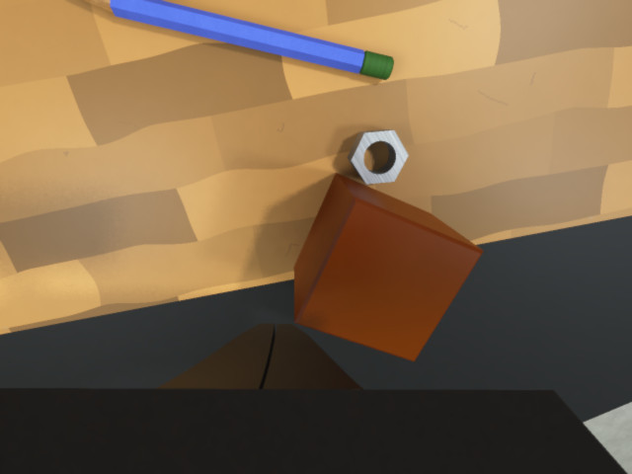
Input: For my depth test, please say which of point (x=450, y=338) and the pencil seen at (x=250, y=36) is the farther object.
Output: point (x=450, y=338)
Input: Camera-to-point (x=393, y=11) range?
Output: approximately 16.0 cm
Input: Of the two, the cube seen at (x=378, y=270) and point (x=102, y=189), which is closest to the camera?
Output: the cube seen at (x=378, y=270)
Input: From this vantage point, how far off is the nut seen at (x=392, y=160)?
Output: approximately 17.5 cm
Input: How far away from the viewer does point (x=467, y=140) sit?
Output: approximately 18.3 cm
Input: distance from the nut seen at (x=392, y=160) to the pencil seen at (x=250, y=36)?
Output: approximately 9.0 cm
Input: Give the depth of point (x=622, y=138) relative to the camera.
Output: approximately 18.8 cm
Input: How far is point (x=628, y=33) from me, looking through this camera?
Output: approximately 16.9 cm
